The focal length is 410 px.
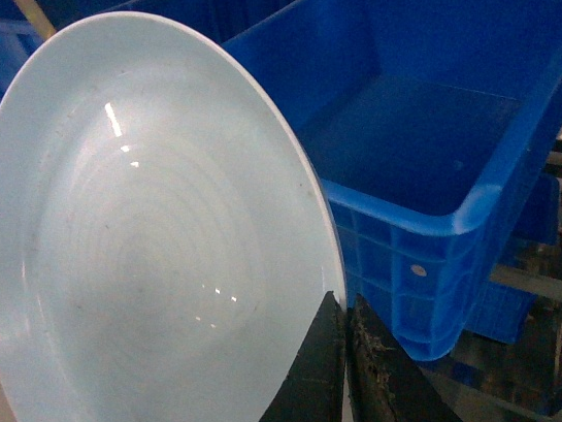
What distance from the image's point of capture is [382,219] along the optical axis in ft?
0.77

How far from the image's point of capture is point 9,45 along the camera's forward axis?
2.326ft

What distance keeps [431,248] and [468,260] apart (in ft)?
0.14

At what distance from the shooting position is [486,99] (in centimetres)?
58.4

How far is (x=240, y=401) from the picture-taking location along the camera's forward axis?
5.21 inches

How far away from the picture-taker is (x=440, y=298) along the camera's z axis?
27.2 cm

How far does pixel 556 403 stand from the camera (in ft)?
2.19

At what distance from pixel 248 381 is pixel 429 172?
433mm

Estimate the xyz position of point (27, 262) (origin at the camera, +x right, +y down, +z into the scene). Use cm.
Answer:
(-11.1, 2.3, 18.7)

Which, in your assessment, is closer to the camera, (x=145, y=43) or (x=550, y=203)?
(x=145, y=43)

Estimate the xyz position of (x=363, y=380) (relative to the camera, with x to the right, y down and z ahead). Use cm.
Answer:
(1.6, 3.2, 7.8)

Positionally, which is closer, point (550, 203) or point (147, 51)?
point (147, 51)

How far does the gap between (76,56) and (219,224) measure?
75mm

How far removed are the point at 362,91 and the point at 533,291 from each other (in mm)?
394

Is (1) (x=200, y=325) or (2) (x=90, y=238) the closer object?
(1) (x=200, y=325)

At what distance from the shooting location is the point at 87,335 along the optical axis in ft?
0.58

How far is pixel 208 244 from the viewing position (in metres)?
0.14

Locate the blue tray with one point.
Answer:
[401,142]
